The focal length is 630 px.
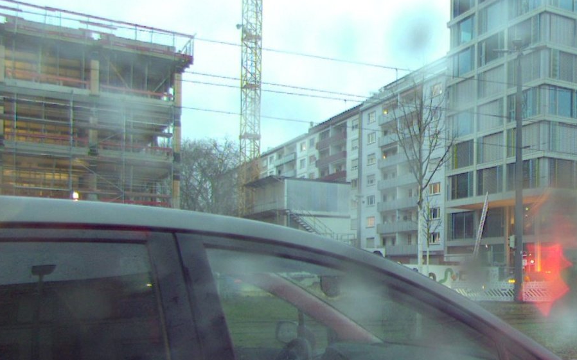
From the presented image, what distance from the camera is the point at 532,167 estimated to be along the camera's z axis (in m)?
53.9

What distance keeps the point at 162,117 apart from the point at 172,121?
337cm

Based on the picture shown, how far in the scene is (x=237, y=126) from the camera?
6922 centimetres

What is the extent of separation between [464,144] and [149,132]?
3049cm

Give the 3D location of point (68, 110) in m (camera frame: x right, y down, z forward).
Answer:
(-13.63, -4.05, 42.98)

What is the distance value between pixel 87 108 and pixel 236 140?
86.6 feet

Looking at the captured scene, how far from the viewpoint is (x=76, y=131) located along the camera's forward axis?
5215cm

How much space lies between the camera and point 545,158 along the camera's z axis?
177ft

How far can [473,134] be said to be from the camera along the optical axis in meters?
62.1

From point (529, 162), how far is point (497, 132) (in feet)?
18.8

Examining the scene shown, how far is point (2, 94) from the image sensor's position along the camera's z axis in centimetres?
4467

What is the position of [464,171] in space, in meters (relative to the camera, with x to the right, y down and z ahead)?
(17.81, -0.95, 62.71)

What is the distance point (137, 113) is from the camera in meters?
47.6

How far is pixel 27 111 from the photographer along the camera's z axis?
48.7m

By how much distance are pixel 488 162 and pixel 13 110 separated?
132 ft

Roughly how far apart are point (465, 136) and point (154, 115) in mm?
31625

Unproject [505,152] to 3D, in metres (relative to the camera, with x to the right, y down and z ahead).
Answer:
(20.16, -2.52, 57.46)

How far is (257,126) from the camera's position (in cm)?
6831
